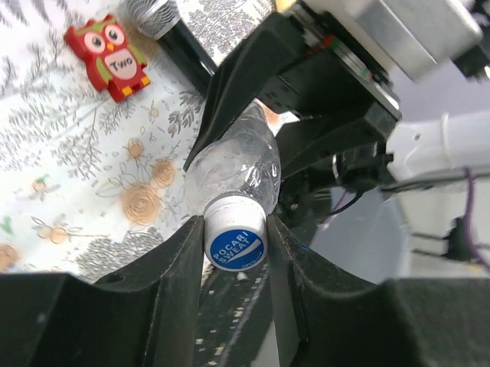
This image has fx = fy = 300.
Stretching a string straight from the camera to each, which of the cap at 235,231 or the microphone needs less string?
Answer: the cap
If this camera image were flipped horizontally once, which side of the red owl block at 115,63 would the cap at 235,231 be on: right or left?
Answer: left
Does moving the cap at 235,231 a short way to the left in the image take it farther from the microphone?
Answer: no
If someone said the cap at 235,231 is farther from the camera than the microphone, would they be right or wrong?
Answer: wrong
